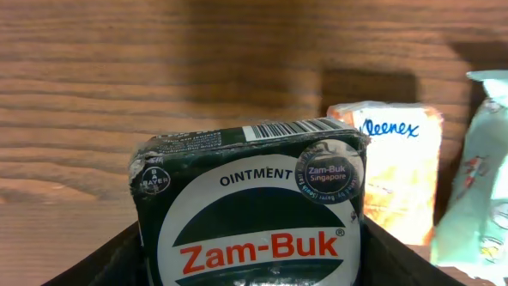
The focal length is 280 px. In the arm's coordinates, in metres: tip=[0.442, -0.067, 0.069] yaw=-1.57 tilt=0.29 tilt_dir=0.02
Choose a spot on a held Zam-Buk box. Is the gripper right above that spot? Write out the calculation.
Held Zam-Buk box: pixel (251, 209)
Spot straight below the gripper: (246, 230)
Offset right in the image ≈ 0.001 m
Offset up in the image ≈ 0.019 m
Image right, in the arm's axes = (cos(yaw), sin(yaw)) = (cos(-1.57), sin(-1.57)) = (0.001, -1.000)
Image up, in the arm's axes = (-sin(yaw), cos(yaw)) = (1.000, 0.001)
Move = offset right · image right + offset up · image up = 0.001 · (0.001, -1.000) + 0.019 · (1.000, 0.001) = (0.019, -0.001) m
Target = tip + move = (0.442, -0.067) + (0.019, -0.001) = (0.461, -0.068) m
Distance to move = √(0.019² + (-0.001)²) = 0.019 m
Lined up (within 0.02 m)? 0.019 < 0.02, so yes
